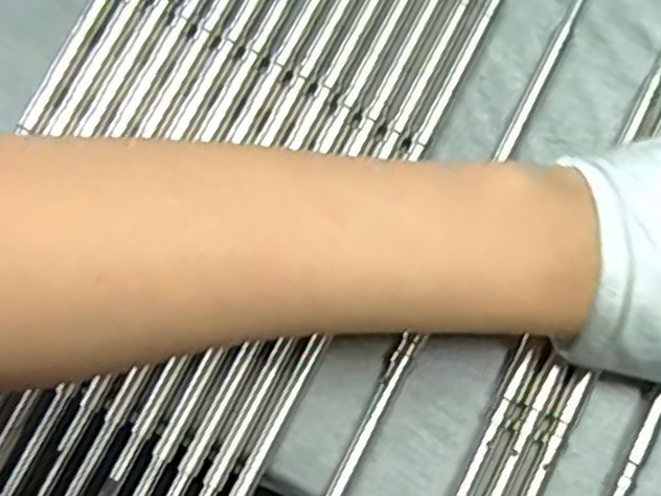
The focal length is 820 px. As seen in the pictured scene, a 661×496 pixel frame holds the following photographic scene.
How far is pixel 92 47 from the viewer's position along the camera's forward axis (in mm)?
307

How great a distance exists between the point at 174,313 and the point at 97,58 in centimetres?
14.2

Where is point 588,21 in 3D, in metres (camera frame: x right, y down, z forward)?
(0.099, -0.087, 0.312)

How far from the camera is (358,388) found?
28.1cm

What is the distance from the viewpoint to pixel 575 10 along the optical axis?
31.0 cm

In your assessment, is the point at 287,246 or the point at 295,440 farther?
the point at 295,440

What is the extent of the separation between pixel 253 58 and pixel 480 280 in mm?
135

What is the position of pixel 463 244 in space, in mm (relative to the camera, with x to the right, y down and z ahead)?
(36, -1, 217)

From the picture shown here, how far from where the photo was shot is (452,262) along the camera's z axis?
217mm

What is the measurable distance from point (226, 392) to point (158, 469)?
33 millimetres

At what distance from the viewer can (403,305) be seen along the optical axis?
21.9 centimetres

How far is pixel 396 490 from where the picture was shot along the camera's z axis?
0.903ft

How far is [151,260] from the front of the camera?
19.6cm

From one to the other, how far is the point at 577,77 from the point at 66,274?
20.7 cm

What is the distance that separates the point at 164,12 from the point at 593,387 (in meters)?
0.208

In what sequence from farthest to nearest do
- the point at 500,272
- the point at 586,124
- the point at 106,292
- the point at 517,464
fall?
1. the point at 586,124
2. the point at 517,464
3. the point at 500,272
4. the point at 106,292

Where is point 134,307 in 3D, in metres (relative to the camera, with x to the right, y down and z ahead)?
(-0.047, 0.014, 0.197)

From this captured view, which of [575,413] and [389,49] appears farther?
[389,49]

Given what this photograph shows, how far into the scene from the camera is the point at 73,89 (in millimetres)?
302

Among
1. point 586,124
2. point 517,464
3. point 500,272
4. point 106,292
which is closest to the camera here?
point 106,292

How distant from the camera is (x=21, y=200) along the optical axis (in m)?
0.199

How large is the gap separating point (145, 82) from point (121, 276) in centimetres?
12.9

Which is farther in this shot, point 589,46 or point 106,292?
point 589,46
